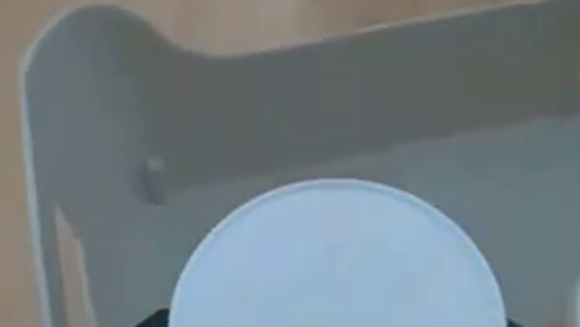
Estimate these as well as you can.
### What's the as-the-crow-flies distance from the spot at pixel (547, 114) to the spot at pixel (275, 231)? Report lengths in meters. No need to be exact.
Approx. 0.16 meters.

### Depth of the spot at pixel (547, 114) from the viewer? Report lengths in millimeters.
Approx. 237 millimeters.

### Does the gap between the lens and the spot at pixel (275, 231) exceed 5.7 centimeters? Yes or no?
Yes.

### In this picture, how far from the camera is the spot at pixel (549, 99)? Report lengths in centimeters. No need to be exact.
Approx. 23 centimeters.

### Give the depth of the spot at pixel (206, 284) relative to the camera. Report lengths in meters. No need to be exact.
Approx. 0.10 meters.

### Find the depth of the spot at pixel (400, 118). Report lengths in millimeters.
Approx. 223 millimeters.

